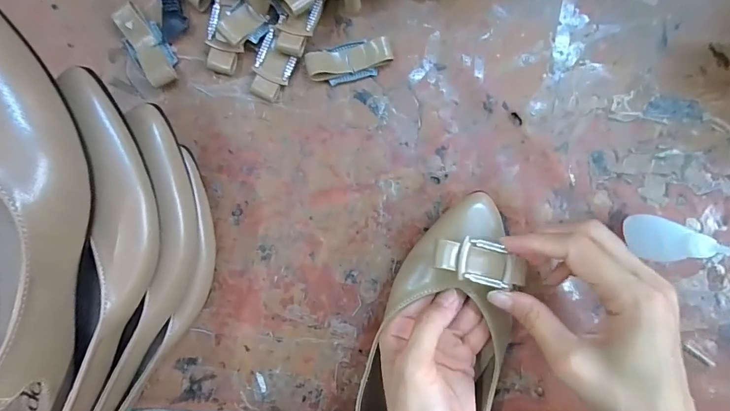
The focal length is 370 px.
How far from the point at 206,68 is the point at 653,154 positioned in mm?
355

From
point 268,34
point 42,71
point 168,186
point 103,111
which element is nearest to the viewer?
point 42,71

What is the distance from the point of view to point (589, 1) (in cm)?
29.2

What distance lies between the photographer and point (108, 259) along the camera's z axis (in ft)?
0.678

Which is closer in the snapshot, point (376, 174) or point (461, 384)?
point (461, 384)

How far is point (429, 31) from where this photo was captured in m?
0.290

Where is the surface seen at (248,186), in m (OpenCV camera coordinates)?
(-0.091, -0.015, 0.291)

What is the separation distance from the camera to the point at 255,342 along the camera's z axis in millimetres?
292

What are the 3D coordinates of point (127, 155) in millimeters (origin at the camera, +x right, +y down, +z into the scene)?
(-134, -28, 211)

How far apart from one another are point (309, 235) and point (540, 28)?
0.801ft

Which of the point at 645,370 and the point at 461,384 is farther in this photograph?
the point at 461,384

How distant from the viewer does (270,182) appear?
0.291 m

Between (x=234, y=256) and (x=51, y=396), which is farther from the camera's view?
(x=234, y=256)

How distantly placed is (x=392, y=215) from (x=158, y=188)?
0.162 metres

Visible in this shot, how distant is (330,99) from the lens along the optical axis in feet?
0.950

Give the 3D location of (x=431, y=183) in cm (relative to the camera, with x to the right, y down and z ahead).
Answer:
(5.2, -1.7, 29.2)

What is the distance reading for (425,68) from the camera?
11.39 inches

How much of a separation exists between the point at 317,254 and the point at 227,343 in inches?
3.86

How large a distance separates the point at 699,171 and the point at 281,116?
33.2cm

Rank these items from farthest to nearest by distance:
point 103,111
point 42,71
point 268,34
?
point 268,34 → point 103,111 → point 42,71

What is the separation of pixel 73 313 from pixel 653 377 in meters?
0.302

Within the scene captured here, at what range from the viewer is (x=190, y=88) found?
11.43 inches

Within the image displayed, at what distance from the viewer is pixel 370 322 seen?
0.290 meters
